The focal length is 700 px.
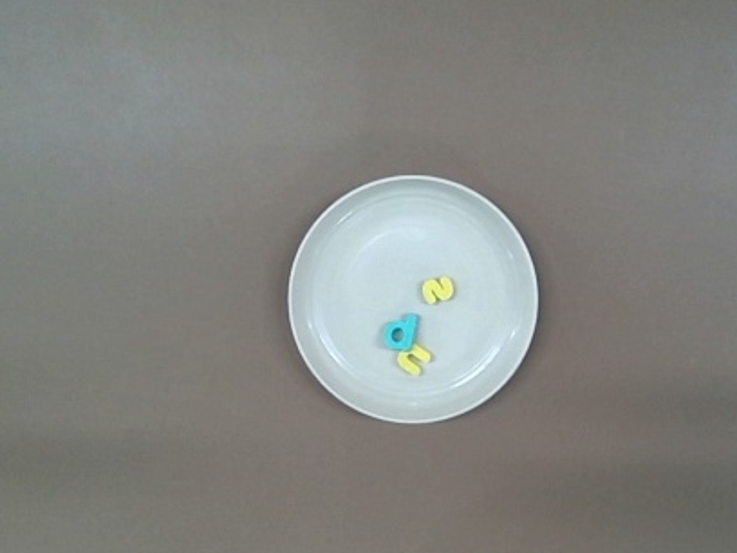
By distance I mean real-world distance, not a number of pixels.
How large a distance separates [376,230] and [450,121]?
10.4 cm

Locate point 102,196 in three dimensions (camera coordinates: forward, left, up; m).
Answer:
(0.596, 0.217, 0.065)

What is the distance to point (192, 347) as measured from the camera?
601 mm

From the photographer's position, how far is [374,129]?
0.569 m

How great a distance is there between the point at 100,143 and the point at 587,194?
1.299 ft

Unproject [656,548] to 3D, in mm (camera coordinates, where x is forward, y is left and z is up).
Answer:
(576, -252, -237)

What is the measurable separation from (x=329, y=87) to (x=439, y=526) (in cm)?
37.9

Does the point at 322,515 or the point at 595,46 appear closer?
the point at 595,46

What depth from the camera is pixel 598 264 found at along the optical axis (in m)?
0.561

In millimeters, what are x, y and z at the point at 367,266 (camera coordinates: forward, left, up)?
(574, 0, 7)

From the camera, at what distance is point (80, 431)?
0.618 m

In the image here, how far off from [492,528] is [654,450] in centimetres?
15.5

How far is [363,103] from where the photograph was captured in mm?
568

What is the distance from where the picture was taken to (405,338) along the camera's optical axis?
1.863 feet

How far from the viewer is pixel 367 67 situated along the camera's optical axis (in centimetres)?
56.5

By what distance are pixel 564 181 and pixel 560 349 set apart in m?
0.137

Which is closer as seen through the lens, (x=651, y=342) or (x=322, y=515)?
(x=651, y=342)

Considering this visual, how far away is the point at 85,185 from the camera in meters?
0.596

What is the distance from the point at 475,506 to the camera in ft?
1.932

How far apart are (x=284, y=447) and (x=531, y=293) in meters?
0.249

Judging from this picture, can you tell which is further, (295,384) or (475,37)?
(295,384)
